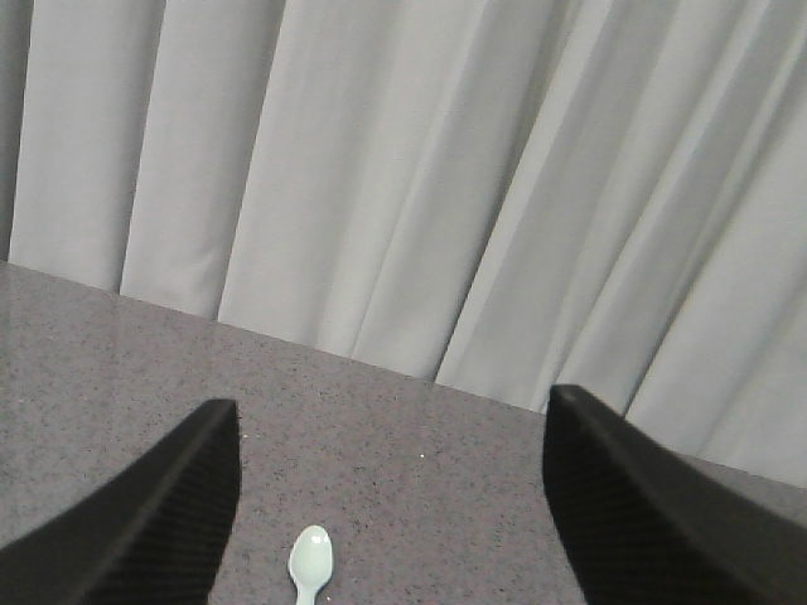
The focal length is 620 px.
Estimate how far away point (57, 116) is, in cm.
68.4
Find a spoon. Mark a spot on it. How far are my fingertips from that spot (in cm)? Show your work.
Where the fingertips would meet: pixel (388, 432), depth ~ 12.0 cm
Spoon: pixel (312, 553), depth ~ 47.5 cm
Ahead = object depth - fingertip depth = 47.5 - 12.0 = 35.5 cm
Right of the fingertips ~ -5.7 cm
Down from the fingertips ~ 17.9 cm
Straight-line distance = sqrt(ahead**2 + right**2 + down**2) = sqrt(35.5**2 + (-5.7)**2 + 17.9**2) = 40.2 cm
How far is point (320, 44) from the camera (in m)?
0.634
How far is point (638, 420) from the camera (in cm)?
75.9
